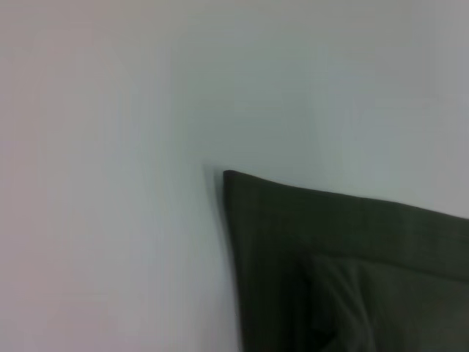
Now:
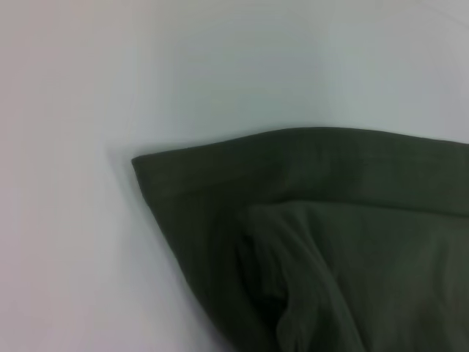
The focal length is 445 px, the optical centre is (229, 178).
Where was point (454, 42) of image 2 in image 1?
out of view
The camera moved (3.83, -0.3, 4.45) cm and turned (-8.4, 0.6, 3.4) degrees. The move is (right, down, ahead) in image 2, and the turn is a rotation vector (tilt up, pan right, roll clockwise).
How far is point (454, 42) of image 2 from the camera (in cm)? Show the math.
In image 1: out of view, so can't triangulate
Depth ≈ 39.8 cm
